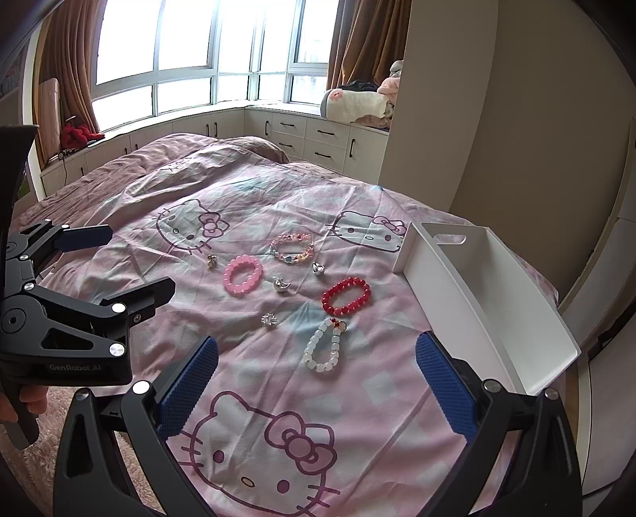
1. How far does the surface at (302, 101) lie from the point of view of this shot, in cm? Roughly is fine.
212 cm.
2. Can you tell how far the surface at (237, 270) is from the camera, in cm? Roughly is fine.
38 cm.
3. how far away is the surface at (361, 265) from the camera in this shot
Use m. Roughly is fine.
0.40 m.
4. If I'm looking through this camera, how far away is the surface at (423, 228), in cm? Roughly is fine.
33 cm.
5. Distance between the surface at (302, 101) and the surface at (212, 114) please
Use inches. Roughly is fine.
39 in.
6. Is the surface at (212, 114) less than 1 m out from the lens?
No.
